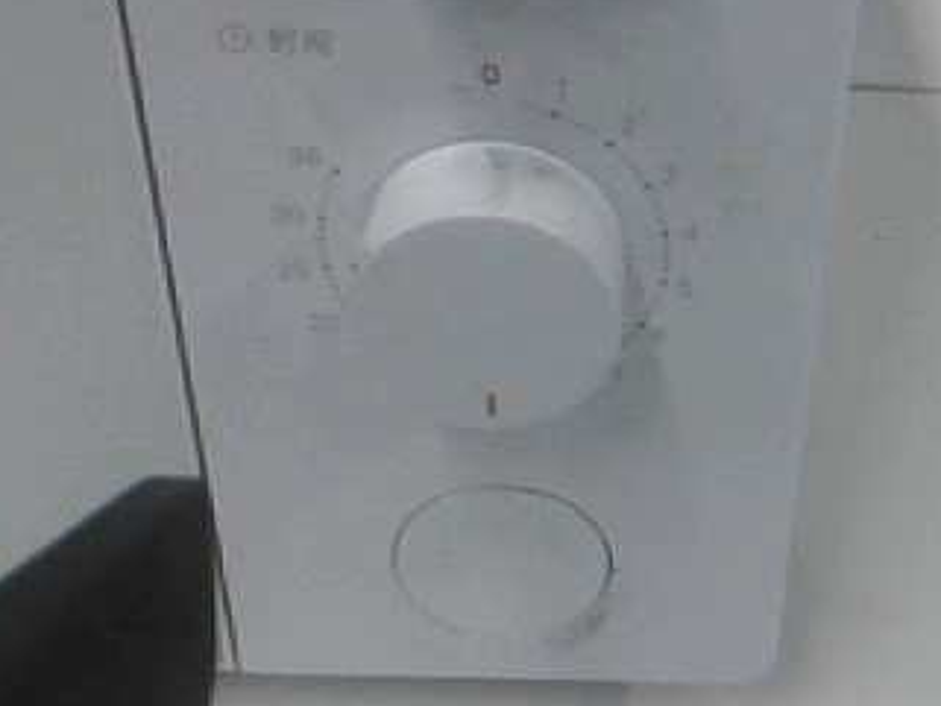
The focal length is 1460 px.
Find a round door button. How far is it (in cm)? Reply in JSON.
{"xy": [499, 560], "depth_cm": 24.0}
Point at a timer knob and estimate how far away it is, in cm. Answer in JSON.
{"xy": [488, 279], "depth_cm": 18.8}
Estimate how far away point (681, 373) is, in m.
0.219
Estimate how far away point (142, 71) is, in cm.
19.1
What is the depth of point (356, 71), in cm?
19.1
